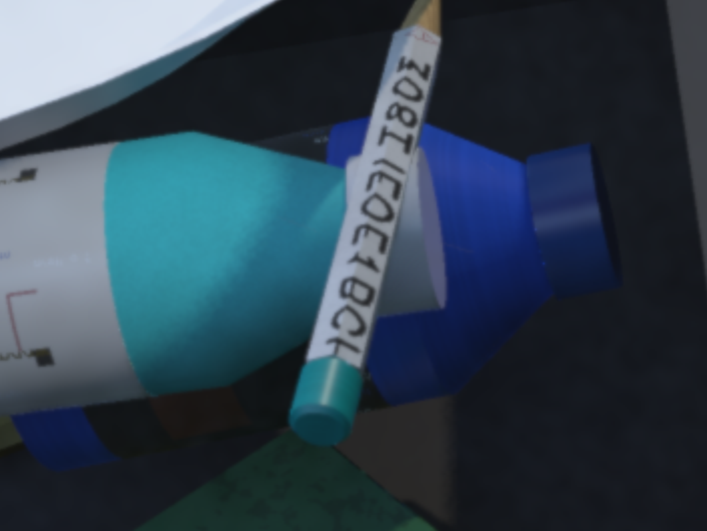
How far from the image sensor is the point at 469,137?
61.4 centimetres

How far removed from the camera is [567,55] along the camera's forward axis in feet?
2.081

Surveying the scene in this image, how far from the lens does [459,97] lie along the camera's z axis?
63.0 centimetres

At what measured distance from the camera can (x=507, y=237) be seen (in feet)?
1.502

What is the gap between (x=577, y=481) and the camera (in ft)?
1.665

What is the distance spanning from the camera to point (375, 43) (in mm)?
659
